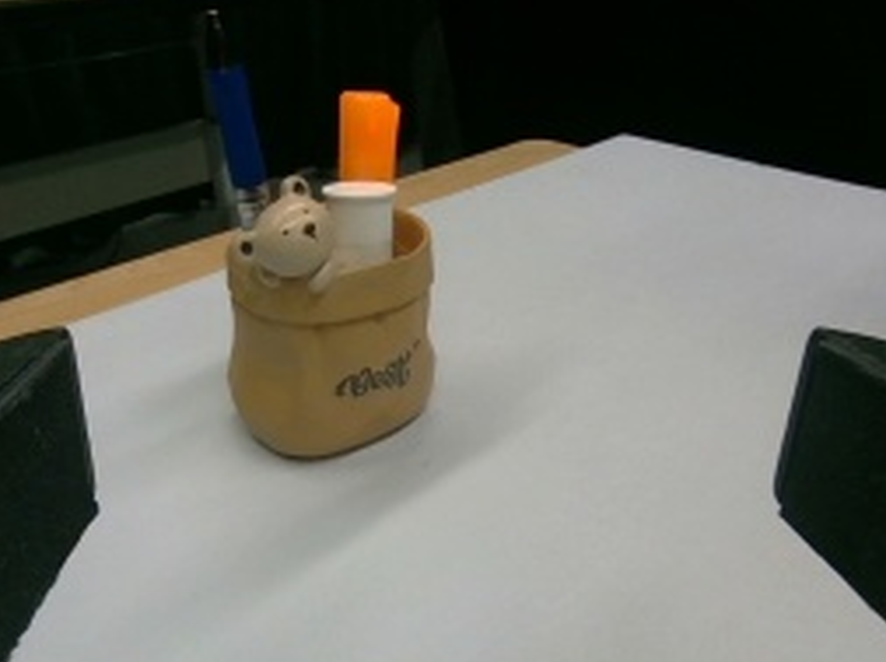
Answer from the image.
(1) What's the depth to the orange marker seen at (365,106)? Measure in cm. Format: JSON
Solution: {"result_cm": 27.4}
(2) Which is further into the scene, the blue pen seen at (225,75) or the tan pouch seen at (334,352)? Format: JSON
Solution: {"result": "tan pouch"}
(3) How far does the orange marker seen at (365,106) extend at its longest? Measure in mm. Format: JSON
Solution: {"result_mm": 32}
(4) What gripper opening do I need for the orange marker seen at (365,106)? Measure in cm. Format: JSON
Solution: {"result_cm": 2.0}
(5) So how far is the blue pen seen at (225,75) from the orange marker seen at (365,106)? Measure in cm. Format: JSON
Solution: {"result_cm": 6.0}
